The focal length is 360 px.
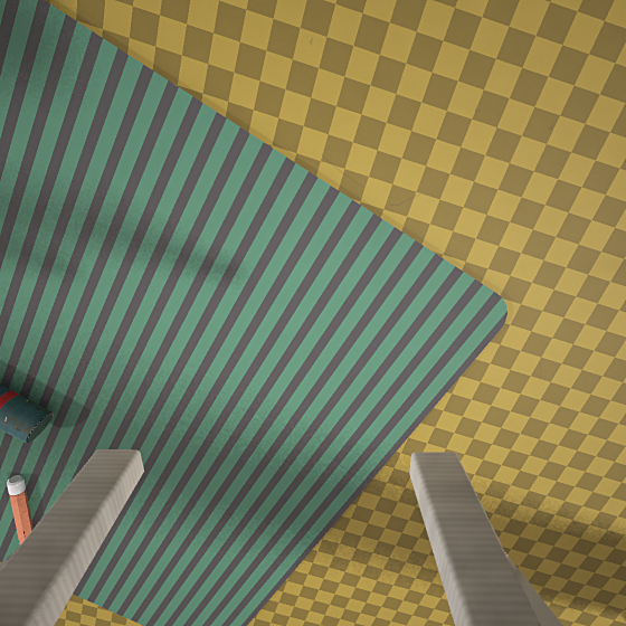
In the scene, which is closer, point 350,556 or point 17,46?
point 17,46

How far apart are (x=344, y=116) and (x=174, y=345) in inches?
5.37

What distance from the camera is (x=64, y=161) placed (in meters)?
0.163

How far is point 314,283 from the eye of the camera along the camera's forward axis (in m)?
0.175

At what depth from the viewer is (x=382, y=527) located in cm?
22.4

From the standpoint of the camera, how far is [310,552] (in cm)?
23.4

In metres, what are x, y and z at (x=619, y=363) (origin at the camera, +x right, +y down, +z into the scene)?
(0.153, 0.025, 0.181)

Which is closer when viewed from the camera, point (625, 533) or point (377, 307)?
point (377, 307)

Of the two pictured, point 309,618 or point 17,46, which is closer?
point 17,46

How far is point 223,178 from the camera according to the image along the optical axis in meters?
0.162

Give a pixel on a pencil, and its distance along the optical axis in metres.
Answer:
(20, 506), 0.223 metres

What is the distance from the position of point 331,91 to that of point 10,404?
0.222 meters

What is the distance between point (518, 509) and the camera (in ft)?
0.701

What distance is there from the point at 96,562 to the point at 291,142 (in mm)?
291

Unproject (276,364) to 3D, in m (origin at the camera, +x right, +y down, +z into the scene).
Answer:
(-0.019, 0.027, 0.190)

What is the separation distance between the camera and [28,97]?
0.156 meters

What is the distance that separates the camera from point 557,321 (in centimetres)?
17.6
